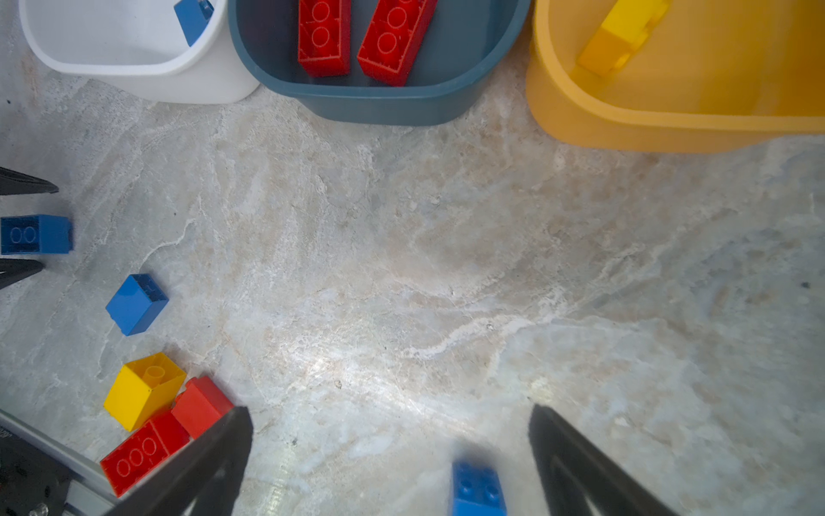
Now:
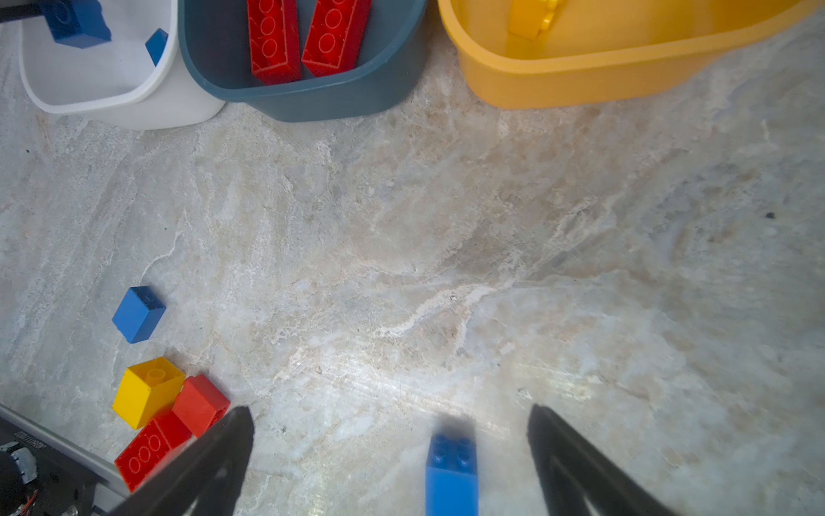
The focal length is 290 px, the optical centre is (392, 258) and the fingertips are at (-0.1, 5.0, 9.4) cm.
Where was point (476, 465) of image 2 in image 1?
[503, 500]
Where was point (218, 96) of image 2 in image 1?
[266, 83]
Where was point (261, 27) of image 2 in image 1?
[312, 11]
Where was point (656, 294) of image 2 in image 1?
[691, 346]
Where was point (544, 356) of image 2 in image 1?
[575, 394]
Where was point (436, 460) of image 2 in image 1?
[464, 492]
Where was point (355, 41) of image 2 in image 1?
[416, 44]
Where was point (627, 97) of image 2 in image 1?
[688, 152]
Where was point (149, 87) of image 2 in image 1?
[185, 63]
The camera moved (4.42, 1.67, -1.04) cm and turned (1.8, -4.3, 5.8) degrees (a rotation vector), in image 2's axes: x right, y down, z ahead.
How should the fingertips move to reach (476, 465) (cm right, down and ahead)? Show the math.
In image 1: (503, 500)
Lens distortion: small
Without the rotation = (503, 500) rotated by (-1.8, 4.3, -5.8) degrees = (559, 511)
Shift in x = 559 - 476 = 83 px
Pixels from centre = 559 - 392 = 167 px
Depth = (focal length * move right - pixels from centre * move ahead) / shift = (290 * 4.42 - 167 * (-1.04)) / 83 = (1281.8 - (-173.68)) / 83 = 1455.48 / 83 = 17.5 cm
Right of the camera ~ 5.1 cm
Down from the camera ~ 11.8 cm
From the fingertips = (right, down, depth) - fingertips = (5.1, 11.8, 17.5) - (-0.1, 5.0, 9.4) = (5.2, 6.8, 8.1) cm
Would closing now pinch that exact spot? no
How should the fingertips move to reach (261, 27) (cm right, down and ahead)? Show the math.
In image 1: (312, 11)
Lens distortion: small
Without the rotation = (312, 11) rotated by (-1.8, 4.3, -5.8) degrees = (314, 39)
Shift in x = 314 - 261 = 53 px
Pixels from centre = 314 - 392 = -78 px
Depth = (focal length * move right - pixels from centre * move ahead) / shift = (290 * 4.42 - (-78) * (-1.04)) / 53 = (1281.8 - 81.12) / 53 = 1200.68 / 53 = 22.7 cm
Right of the camera ~ -10.2 cm
Down from the camera ~ -17.0 cm
From the fingertips = (right, down, depth) - fingertips = (-10.2, -17.0, 22.7) - (-0.1, 5.0, 9.4) = (-10.1, -22.0, 13.3) cm
Would closing now pinch that exact spot? no
